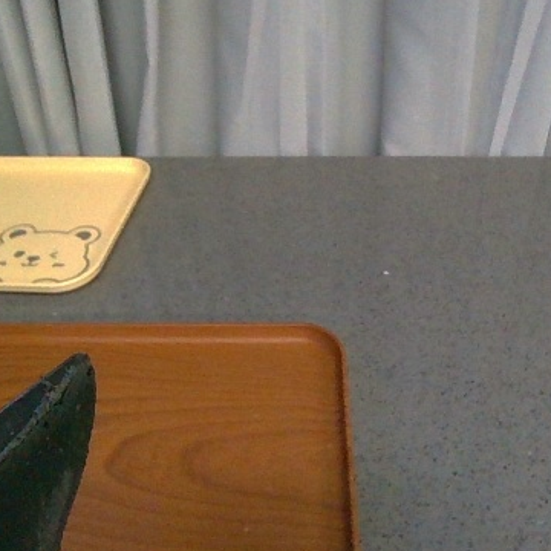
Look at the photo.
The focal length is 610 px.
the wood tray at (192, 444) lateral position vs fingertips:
7.3 cm to the left
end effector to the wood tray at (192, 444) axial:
18.2 cm
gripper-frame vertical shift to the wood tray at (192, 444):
22.7 cm down
